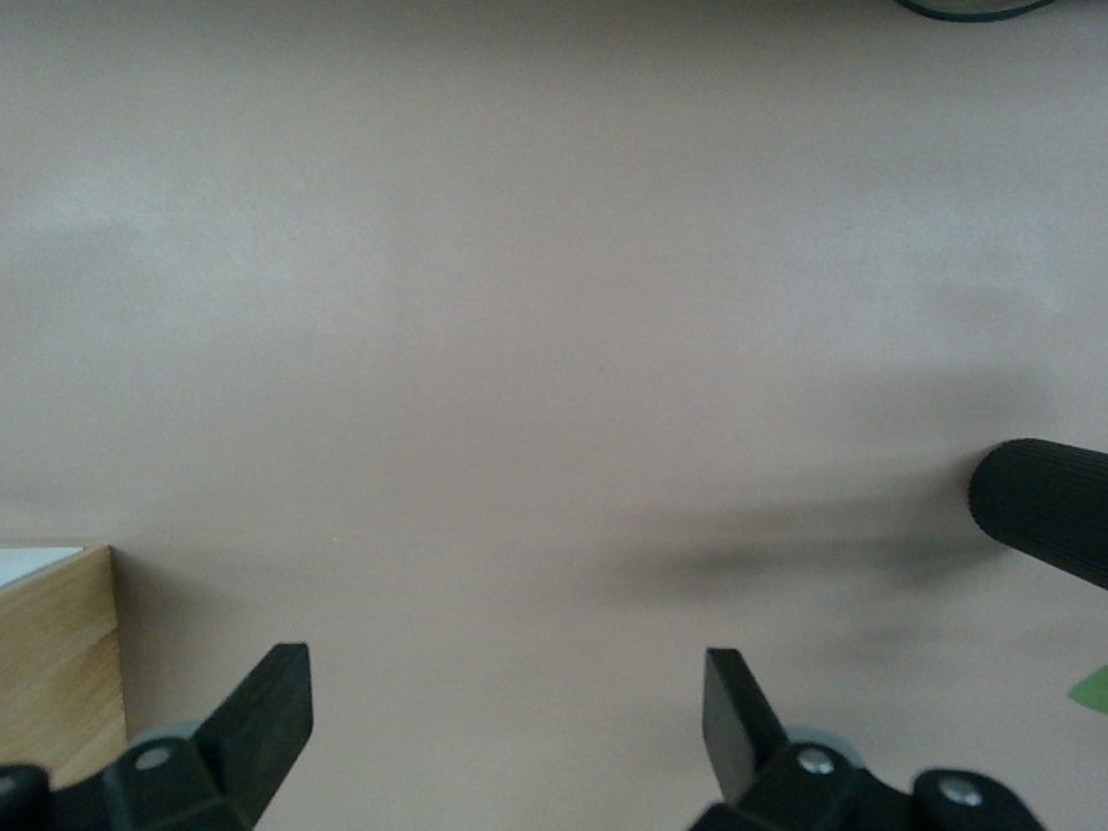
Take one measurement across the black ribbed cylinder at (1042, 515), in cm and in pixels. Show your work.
Real size ≈ 9.3 cm
Opposite edges: (1034, 556), (1058, 443)
Apparent size = √((1058 - 1034)² + (556 - 443)²) = 116 px
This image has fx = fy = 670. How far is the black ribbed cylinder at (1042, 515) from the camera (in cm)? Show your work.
Depth = focal length · real size / apparent size = 670 · 9.3 / 116 = 53.7 cm
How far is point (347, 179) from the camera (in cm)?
54.3
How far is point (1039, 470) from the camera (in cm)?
52.0
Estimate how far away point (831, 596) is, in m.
0.596
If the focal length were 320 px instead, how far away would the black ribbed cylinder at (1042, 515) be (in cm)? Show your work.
Depth = focal length · real size / apparent size = 320 · 9.3 / 116 = 25.7 cm
